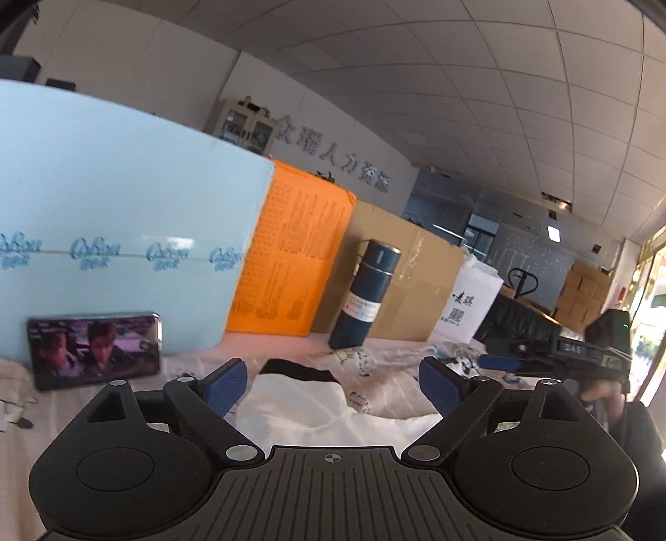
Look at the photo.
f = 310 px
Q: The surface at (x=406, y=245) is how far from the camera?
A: Roughly 68.8 cm from the viewpoint.
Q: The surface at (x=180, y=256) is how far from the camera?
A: Roughly 32.5 cm from the viewpoint.
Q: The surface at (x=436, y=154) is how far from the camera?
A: Roughly 484.7 cm from the viewpoint.
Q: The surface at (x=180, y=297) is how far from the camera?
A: Roughly 34.4 cm from the viewpoint.
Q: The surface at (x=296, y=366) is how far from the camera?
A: Roughly 41.7 cm from the viewpoint.
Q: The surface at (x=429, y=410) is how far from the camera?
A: Roughly 44.8 cm from the viewpoint.
